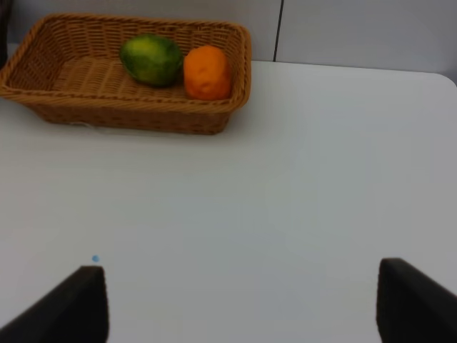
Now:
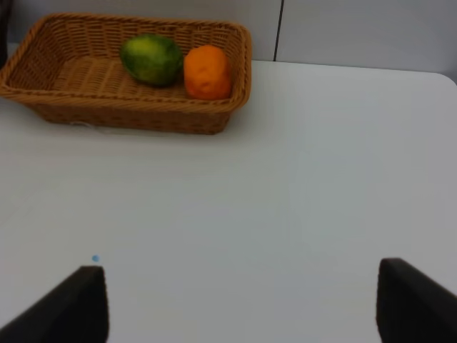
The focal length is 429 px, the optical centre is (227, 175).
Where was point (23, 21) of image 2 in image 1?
[23, 22]
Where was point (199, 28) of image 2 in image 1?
[199, 29]
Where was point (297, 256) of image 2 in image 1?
[296, 256]
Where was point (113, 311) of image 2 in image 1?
[113, 311]
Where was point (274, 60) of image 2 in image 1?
[274, 60]
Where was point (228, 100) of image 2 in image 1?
[227, 100]
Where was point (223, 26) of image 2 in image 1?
[222, 27]
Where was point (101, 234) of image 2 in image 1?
[100, 234]
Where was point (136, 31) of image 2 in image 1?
[135, 31]
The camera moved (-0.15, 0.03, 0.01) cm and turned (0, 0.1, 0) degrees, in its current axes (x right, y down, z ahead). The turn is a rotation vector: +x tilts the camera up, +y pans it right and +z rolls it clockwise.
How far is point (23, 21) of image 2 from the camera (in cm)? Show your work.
Same point in image 1: (23, 22)
Lens distortion: small
Without the rotation = (23, 22) rotated by (0, -0.1, 0) degrees = (22, 22)
Disparity in x = 22 - 23 = -1 px, too small to triangulate
Depth: about 63.6 cm
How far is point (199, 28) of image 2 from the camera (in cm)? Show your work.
Same point in image 1: (199, 29)
Lens distortion: small
Without the rotation = (199, 29) rotated by (0, -0.1, 0) degrees = (198, 29)
Disparity in x = 198 - 199 = -1 px, too small to triangulate
Depth: about 60.7 cm
